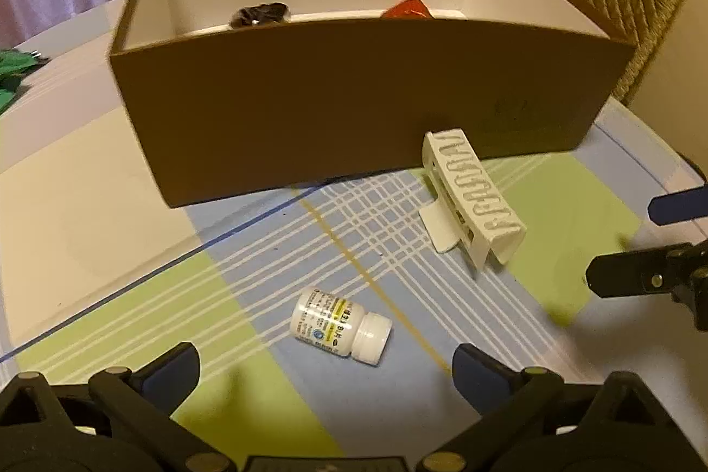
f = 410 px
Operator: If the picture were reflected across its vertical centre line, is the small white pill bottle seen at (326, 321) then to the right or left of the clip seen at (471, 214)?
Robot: right
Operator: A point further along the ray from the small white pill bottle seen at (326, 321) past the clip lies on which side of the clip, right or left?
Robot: right
